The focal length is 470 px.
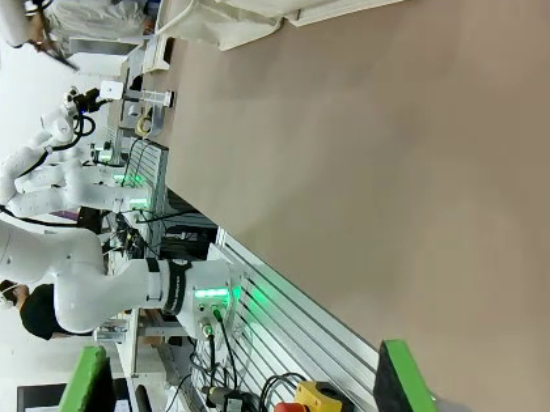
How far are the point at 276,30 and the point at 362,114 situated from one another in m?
0.28

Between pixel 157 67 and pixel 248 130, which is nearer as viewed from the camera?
pixel 248 130

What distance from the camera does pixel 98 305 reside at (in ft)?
2.98

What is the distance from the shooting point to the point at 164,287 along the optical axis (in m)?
1.01

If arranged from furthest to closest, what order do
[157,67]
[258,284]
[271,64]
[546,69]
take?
[157,67], [258,284], [271,64], [546,69]

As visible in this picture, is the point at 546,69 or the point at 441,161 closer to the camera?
the point at 546,69

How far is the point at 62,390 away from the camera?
1.22m

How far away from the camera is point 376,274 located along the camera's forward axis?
16.62 inches

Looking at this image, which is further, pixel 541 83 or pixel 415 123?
pixel 415 123

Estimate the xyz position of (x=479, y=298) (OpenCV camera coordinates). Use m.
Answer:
(0.146, 0.064, 0.315)

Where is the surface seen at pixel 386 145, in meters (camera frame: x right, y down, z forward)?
(0.103, -0.056, 0.431)

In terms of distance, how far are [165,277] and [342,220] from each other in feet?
2.06

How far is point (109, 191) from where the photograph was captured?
2.12 meters

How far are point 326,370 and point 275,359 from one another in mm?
169

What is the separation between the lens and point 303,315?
0.80m

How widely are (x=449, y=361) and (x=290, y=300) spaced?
1.736 ft

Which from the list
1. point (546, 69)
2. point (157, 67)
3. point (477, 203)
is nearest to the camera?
point (546, 69)

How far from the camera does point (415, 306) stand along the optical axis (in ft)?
1.22

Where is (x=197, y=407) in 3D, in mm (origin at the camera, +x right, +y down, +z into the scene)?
(-215, 564, 1244)

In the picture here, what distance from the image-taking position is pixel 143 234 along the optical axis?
2.15 meters

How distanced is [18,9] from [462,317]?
0.45m

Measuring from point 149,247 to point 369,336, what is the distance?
1.79 meters

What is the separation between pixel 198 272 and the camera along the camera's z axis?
106.3cm
